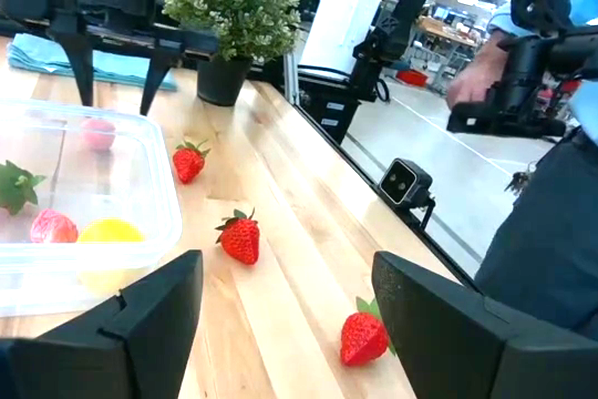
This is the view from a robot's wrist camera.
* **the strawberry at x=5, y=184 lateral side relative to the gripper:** Left
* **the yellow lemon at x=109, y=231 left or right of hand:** Left
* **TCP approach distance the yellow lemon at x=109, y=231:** 4.3 in
